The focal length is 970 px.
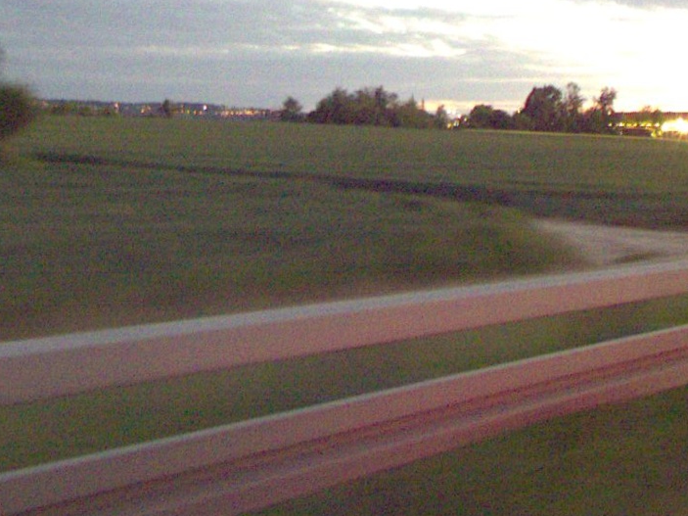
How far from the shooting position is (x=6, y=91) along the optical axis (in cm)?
3659

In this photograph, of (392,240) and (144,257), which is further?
(392,240)

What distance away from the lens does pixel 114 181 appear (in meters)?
28.5

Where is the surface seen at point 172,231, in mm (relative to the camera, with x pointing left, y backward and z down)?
(2825, -15870, -423)

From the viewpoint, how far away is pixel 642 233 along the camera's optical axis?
2624cm

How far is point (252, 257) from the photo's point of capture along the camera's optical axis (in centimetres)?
1499

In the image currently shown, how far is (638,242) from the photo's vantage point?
24401 millimetres

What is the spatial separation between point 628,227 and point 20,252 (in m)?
18.8

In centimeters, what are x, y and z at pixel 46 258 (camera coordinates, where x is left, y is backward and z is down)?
(423, -1360, -1)

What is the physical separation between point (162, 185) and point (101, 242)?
13520mm

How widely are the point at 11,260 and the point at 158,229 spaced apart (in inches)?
145

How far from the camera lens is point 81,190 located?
25430mm

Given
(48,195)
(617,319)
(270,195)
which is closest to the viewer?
(617,319)

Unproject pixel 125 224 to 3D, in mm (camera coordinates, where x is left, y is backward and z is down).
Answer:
(3946, -17370, -585)

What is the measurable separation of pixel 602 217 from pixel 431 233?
42.4 feet

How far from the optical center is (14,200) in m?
21.8

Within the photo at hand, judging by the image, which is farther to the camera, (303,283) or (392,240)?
(392,240)

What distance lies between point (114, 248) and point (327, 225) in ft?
15.8

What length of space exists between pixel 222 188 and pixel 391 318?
1803cm

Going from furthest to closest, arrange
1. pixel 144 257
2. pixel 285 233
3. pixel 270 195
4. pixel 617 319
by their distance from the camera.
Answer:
1. pixel 270 195
2. pixel 285 233
3. pixel 144 257
4. pixel 617 319

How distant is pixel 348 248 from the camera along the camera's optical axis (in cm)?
1652

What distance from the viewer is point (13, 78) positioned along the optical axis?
36.5m
